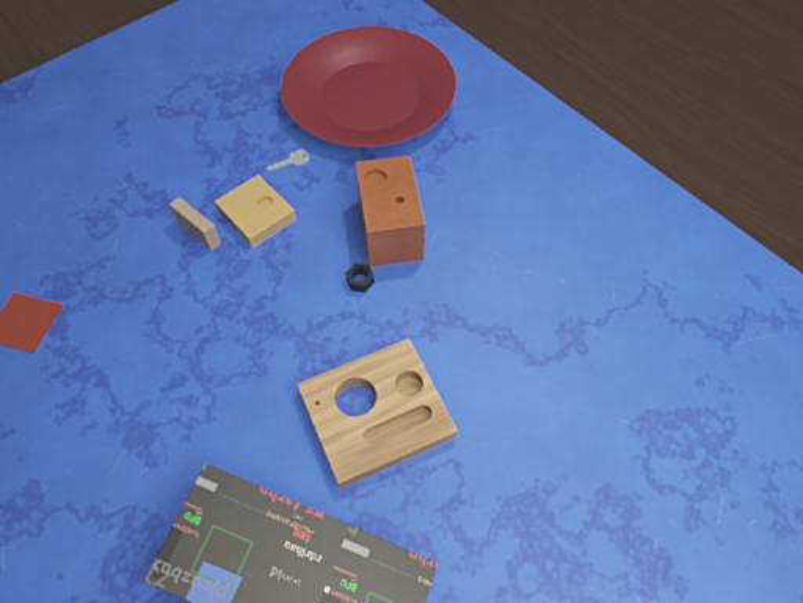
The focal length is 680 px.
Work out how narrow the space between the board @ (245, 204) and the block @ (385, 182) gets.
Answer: about 3 inches
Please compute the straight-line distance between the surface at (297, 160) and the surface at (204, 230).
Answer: about 6 inches
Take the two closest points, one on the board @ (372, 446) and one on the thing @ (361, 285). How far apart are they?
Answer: about 3 inches
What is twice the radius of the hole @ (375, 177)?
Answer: about 1 inch
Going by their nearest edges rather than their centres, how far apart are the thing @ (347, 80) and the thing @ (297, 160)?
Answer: about 1 inch
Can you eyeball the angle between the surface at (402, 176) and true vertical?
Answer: about 90°
